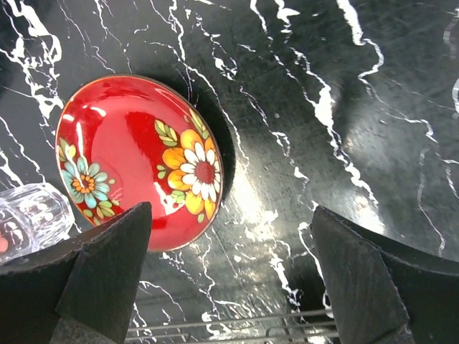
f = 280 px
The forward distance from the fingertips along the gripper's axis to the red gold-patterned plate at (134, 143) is 97 millimeters.
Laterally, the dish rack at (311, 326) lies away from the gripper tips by 79 millimeters to the right.
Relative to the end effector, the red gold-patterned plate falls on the left.
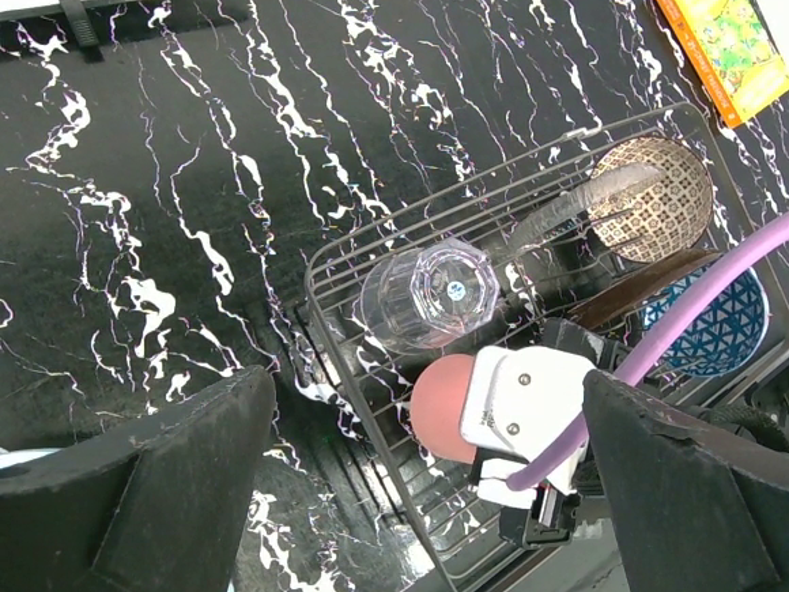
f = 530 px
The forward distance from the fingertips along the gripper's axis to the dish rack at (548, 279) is 285 millimeters.
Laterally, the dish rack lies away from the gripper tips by 111 millimeters to the right.
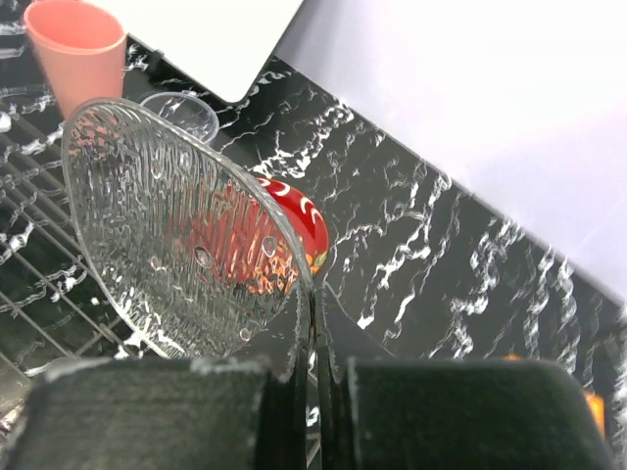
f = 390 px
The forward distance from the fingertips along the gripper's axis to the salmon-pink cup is 293 millimeters.
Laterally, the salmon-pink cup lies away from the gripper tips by 230 millimeters to the left.
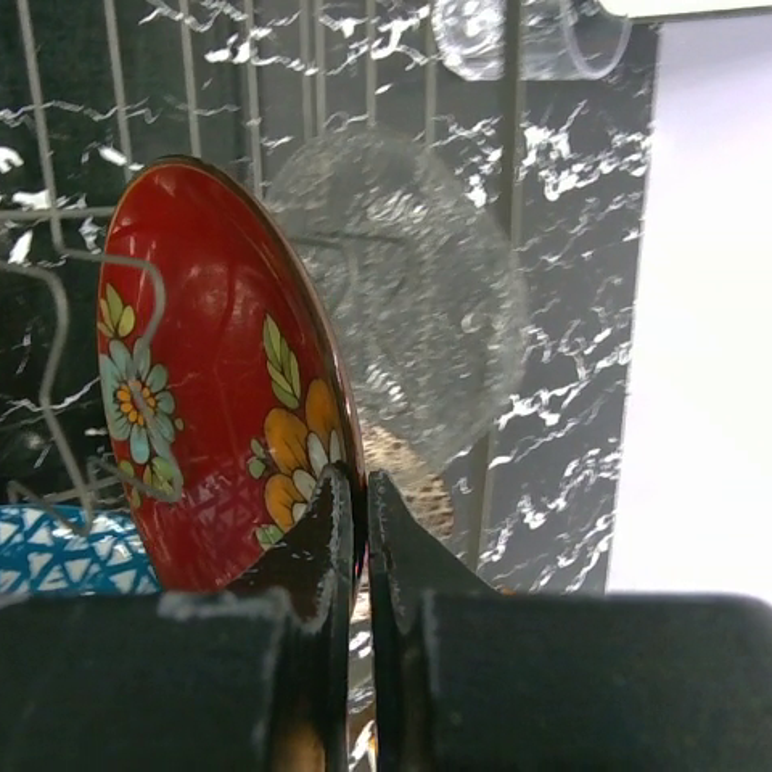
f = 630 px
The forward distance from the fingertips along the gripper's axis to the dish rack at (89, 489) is 67 millimeters.
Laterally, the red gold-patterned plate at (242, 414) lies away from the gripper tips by 34 millimeters to the left.
